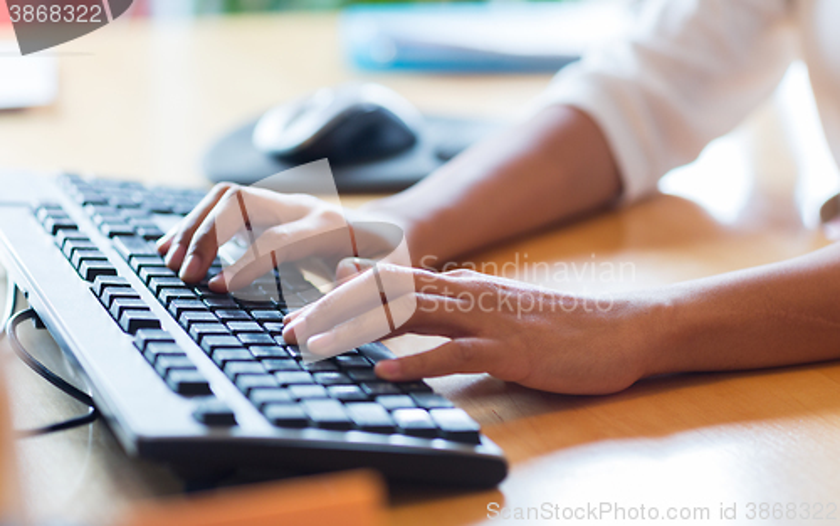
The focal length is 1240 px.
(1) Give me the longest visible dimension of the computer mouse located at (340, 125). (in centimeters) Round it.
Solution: 10
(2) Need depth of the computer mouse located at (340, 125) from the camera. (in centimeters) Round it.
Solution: 74
